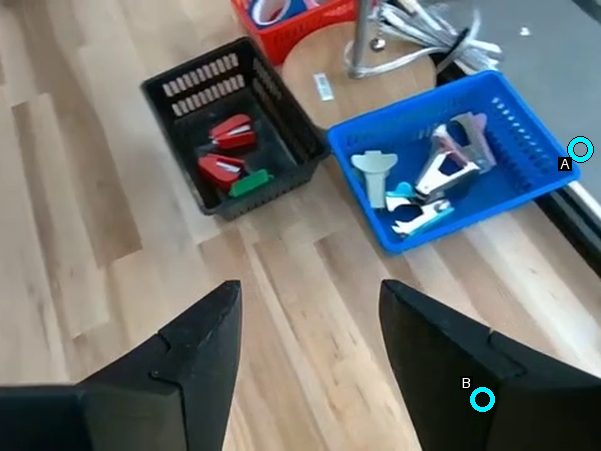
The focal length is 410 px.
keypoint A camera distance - 133.4 cm
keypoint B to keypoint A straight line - 155.9 cm
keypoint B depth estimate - 6.4 cm
